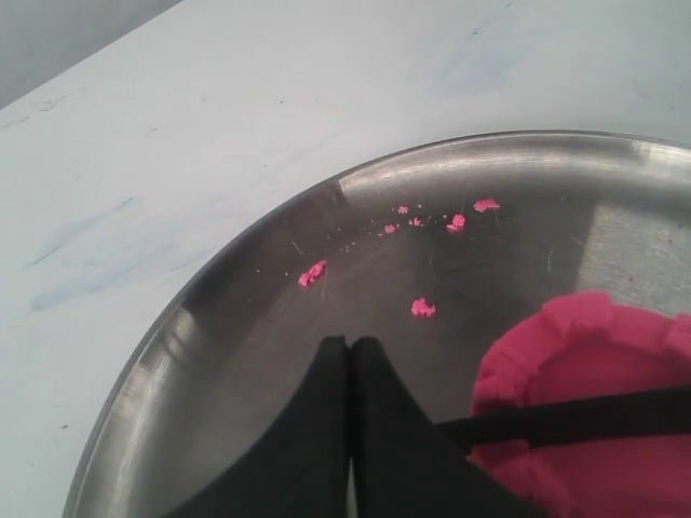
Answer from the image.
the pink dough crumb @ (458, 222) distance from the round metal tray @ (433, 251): 1.8cm
